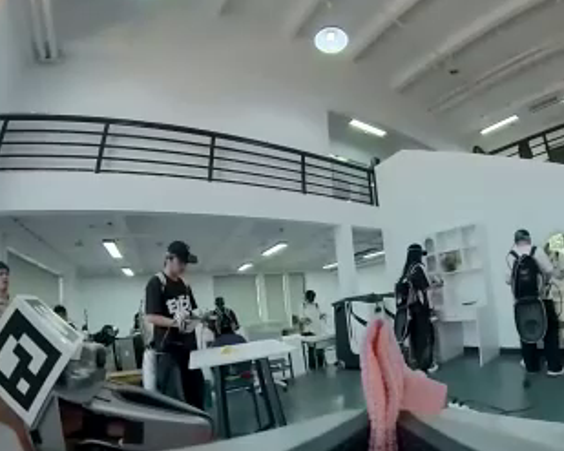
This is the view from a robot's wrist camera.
Out of the point at (387, 205) and the point at (347, 316), which one is the farther away?
(A) the point at (347, 316)
(B) the point at (387, 205)
-> (B) the point at (387, 205)
Out of the point at (406, 125) and the point at (422, 172), which one is the farther away?
(A) the point at (422, 172)
(B) the point at (406, 125)
-> (B) the point at (406, 125)
Out of the point at (236, 170) and the point at (417, 61), which one is the farther away?
(A) the point at (417, 61)
(B) the point at (236, 170)
-> (A) the point at (417, 61)
